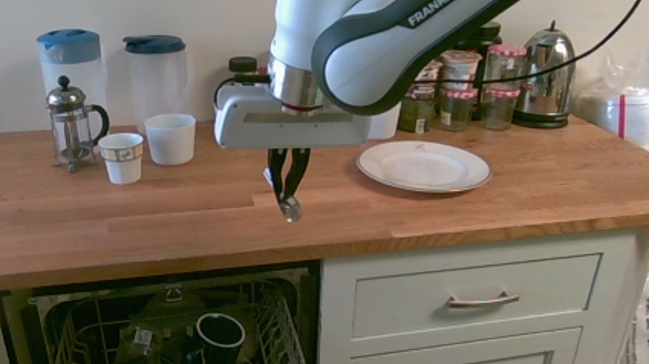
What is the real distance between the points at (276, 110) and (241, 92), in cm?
4.9
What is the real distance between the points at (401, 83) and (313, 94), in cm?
15.7
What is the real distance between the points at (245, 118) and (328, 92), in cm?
17.4
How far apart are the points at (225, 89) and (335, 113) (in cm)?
14.5
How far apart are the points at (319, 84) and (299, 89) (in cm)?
10.3
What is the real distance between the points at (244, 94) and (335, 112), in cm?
12.2
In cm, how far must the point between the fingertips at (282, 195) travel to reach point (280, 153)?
8.2
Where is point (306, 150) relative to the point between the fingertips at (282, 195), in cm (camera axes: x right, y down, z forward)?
3.1, -5.9, -5.5
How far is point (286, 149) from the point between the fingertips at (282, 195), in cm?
8.8
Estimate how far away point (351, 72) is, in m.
0.581
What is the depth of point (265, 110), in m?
0.753
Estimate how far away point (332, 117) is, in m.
0.782
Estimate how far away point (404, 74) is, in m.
0.575
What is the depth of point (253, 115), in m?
0.757
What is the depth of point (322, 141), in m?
0.799
